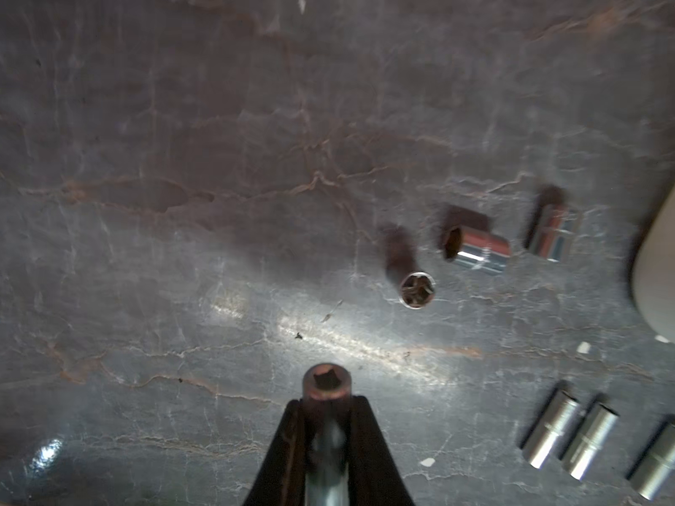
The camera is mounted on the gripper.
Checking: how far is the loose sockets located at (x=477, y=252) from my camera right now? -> 0.140 m.
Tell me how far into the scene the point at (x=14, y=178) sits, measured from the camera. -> 0.137 m.
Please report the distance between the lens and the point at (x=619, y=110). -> 0.148 m.
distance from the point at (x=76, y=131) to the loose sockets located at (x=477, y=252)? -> 0.204 m.
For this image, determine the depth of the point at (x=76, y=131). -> 0.134 m.
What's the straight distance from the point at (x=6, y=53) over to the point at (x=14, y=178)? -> 0.054 m.
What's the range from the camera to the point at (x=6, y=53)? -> 0.126 m.
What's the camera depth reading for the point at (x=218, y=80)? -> 0.134 m.
